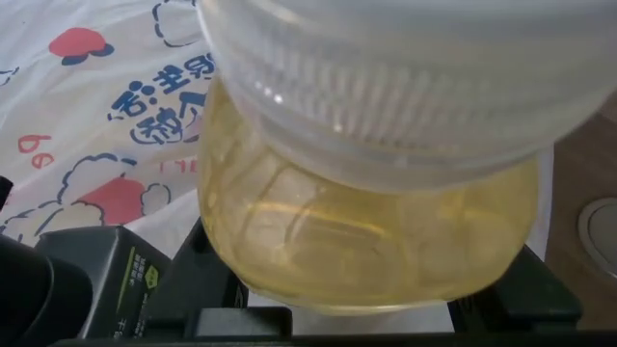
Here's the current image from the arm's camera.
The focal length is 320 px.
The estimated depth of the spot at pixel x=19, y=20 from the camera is 14.1 centimeters.
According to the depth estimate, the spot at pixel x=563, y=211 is 21.6 centimeters from the camera.
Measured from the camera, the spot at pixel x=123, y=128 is 21.8 centimeters away.
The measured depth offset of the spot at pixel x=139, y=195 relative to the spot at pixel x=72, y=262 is 12.3 centimeters.
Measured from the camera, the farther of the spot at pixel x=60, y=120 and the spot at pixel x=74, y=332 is the spot at pixel x=60, y=120.
